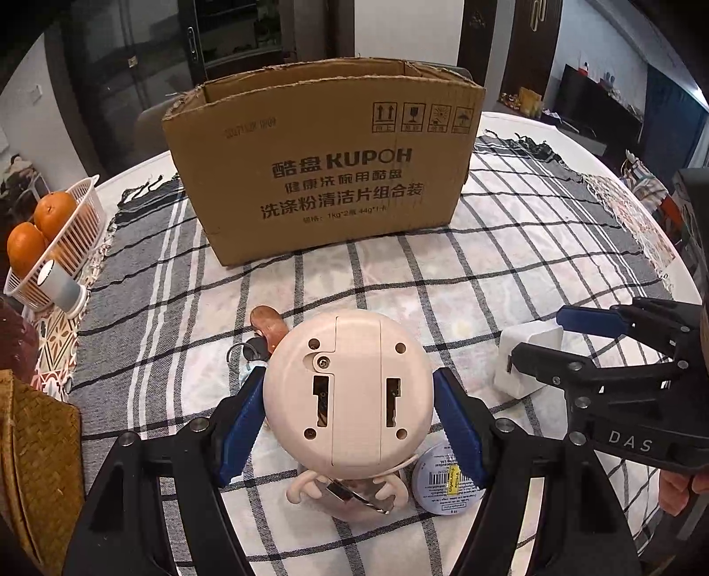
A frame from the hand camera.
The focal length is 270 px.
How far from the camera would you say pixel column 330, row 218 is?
0.222 m
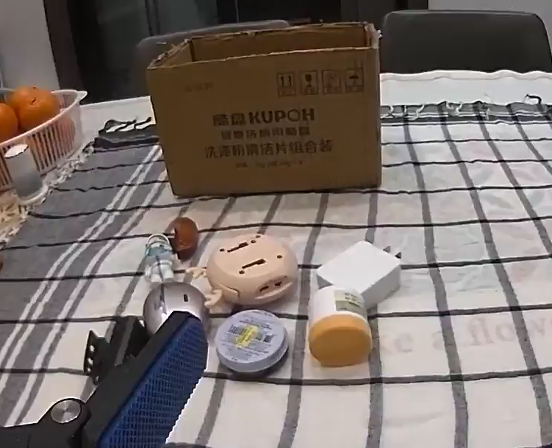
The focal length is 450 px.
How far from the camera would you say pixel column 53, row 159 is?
0.643 m
